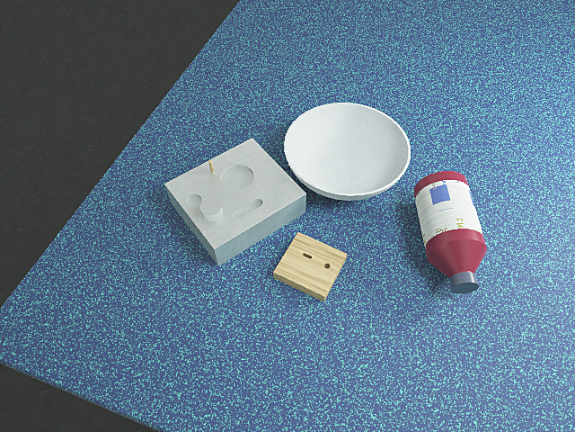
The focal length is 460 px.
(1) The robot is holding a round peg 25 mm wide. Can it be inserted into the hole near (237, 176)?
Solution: yes
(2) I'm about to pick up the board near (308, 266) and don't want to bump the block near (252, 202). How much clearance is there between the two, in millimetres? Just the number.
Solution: 26
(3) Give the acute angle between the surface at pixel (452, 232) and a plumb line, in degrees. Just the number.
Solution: 69
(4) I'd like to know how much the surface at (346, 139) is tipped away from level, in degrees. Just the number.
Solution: 32
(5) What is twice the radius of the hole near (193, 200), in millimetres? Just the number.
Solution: 20
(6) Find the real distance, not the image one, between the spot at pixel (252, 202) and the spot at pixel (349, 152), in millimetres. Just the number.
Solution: 186
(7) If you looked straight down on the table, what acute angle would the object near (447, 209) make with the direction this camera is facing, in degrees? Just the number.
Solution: 0
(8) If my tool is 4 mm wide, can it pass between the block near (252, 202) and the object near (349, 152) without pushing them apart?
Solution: yes
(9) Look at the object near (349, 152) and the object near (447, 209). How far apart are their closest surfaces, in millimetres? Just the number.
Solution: 21
